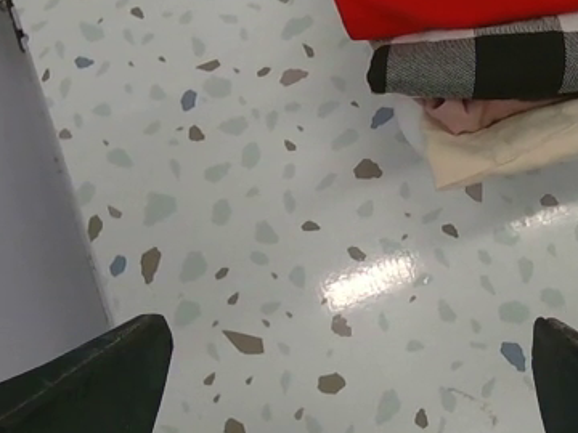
Question: Tell which is farther away: the spot at pixel (389, 34) or the spot at pixel (111, 396). Answer in a sentence.
Answer: Of the spot at pixel (389, 34) and the spot at pixel (111, 396), the more remote from the camera is the spot at pixel (389, 34).

Question: What's the z-distance of the spot at pixel (201, 352) from the camera? Report lengths in m. Answer in a sentence.
Answer: Measured from the camera, the spot at pixel (201, 352) is 0.453 meters away.

Question: Determine whether the spot at pixel (394, 180) is positioned at a distance of less than 0.9 meters from the camera. True or false?
Answer: True

Question: Where along the depth axis is the spot at pixel (349, 85), counting from the camera? Report lengths in m. Answer in a sentence.
Answer: The spot at pixel (349, 85) is at a depth of 0.444 meters.

Question: Distance between the spot at pixel (111, 396) and the spot at pixel (394, 180) please
Report lengths in m. Answer in a sentence.
Answer: The estimated distance from the spot at pixel (394, 180) to the spot at pixel (111, 396) is 0.329 meters.

Question: camera distance: the spot at pixel (103, 201) less than the spot at pixel (480, 129)? True or false?
Answer: False

